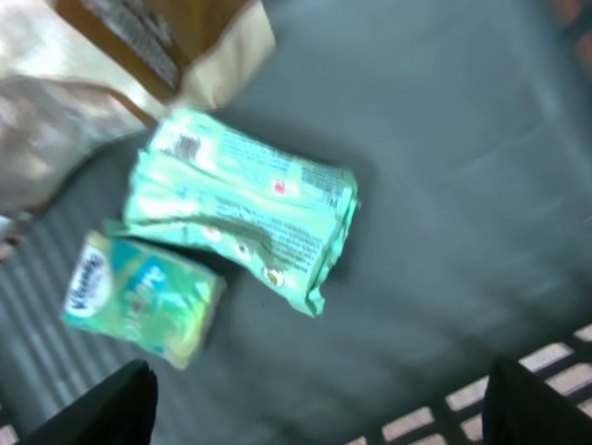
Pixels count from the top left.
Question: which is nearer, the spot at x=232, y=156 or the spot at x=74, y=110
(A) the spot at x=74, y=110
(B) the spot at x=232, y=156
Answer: (A)

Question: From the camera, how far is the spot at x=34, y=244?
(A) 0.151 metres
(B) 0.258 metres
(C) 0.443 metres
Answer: (B)

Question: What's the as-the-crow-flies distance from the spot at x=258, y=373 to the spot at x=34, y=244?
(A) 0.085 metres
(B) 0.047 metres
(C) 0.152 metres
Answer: (C)

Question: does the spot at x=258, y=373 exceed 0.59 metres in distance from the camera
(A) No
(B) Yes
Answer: (A)

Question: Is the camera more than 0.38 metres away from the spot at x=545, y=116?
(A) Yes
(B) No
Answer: (B)

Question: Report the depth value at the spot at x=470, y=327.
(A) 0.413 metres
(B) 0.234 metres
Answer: (B)

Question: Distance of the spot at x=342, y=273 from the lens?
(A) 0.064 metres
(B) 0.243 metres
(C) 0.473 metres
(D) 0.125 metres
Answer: (B)

